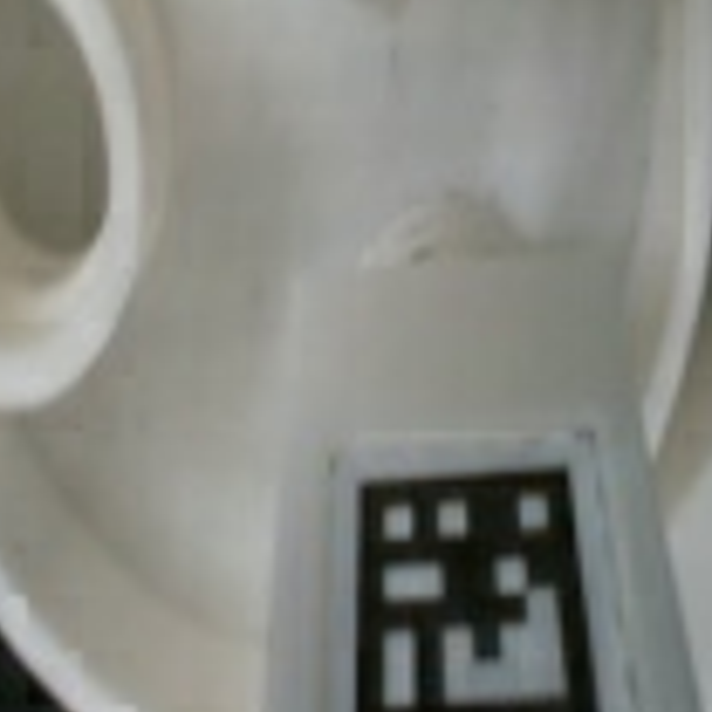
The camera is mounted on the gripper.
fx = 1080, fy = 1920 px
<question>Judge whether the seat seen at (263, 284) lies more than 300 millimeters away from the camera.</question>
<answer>Nope</answer>
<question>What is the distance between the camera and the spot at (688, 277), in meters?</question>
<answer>About 0.129 meters</answer>
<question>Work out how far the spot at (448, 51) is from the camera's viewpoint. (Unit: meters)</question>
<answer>About 0.146 meters</answer>
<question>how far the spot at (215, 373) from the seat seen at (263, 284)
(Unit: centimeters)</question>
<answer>About 1.0 centimeters</answer>
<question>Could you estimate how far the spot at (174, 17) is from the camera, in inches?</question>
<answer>About 5.8 inches</answer>
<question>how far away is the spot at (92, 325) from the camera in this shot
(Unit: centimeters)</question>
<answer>About 13.3 centimeters</answer>
